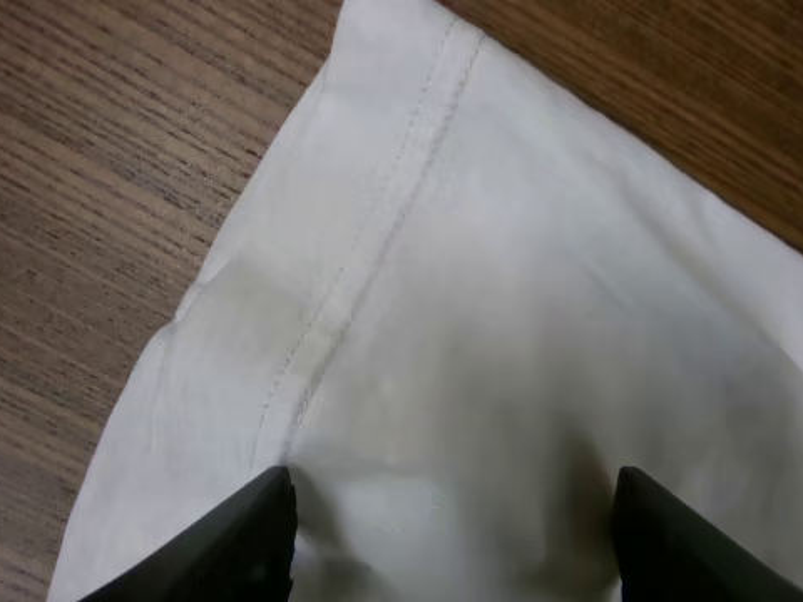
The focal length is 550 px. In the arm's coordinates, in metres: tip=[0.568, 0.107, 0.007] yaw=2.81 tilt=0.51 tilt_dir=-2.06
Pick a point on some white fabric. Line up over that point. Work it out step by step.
White fabric: pixel (494, 318)
Going straight down, the gripper lands at: (448, 475)
Error right in the picture ≈ 0.008 m
Error up in the picture ≈ 0.031 m
Picture right, in the arm's axes = (cos(yaw), sin(yaw)) = (cos(2.81), sin(2.81)) = (-0.946, 0.326)
Picture up, in the arm's axes = (-sin(yaw), cos(yaw)) = (-0.326, -0.946)
Move = error right × picture right + error up × picture up = 0.008 × (-0.946, 0.326) + 0.031 × (-0.326, -0.946) = (-0.018, -0.027) m
Goal = tip + move = (0.568, 0.107) + (-0.018, -0.027) = (0.550, 0.080) m
Length of the move = √((-0.018)² + (-0.027)²) = 0.032 m
Lined up to begin with (within 0.02 m)? 0.032 ≥ 0.02, so no
